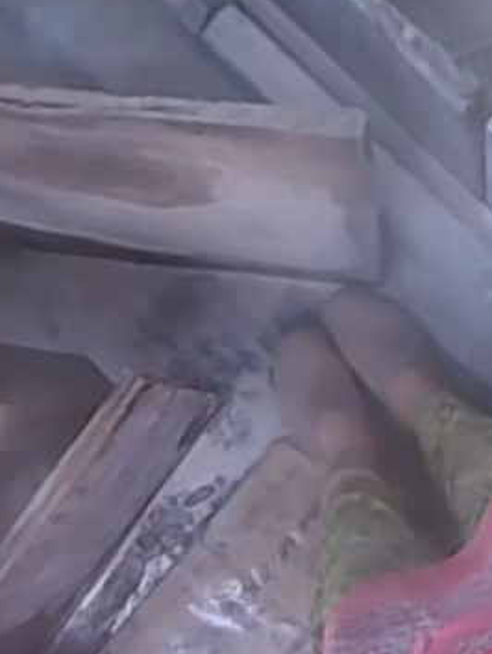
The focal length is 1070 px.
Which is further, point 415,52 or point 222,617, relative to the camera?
point 222,617

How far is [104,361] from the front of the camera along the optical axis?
51.01 inches

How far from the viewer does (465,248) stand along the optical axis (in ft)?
3.37

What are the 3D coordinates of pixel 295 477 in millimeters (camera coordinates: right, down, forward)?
(57, 176, 1232)

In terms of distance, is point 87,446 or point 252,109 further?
point 87,446

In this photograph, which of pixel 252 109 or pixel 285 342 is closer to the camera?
pixel 252 109

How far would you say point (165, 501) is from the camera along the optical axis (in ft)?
4.16

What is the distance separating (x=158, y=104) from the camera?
0.67m

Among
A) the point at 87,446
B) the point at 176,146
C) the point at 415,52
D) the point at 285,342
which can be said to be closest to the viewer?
the point at 415,52

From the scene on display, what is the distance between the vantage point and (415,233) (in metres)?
1.06

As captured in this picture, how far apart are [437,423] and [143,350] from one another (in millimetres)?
401

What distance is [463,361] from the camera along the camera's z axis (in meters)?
1.22

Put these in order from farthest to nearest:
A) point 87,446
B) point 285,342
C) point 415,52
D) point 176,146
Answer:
point 285,342, point 87,446, point 176,146, point 415,52

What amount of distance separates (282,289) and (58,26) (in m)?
0.43

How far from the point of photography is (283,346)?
1226 mm

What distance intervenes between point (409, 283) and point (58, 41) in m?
0.53

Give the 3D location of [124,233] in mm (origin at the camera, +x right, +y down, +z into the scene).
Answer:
(-120, -92, 1092)

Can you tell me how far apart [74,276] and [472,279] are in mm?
504

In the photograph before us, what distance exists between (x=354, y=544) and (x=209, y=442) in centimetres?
33.9

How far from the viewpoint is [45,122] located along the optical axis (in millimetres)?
705

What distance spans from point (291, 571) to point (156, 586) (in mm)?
160

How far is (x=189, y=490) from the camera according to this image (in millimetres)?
1274

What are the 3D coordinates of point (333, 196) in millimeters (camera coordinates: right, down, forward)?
(68, -98, 822)
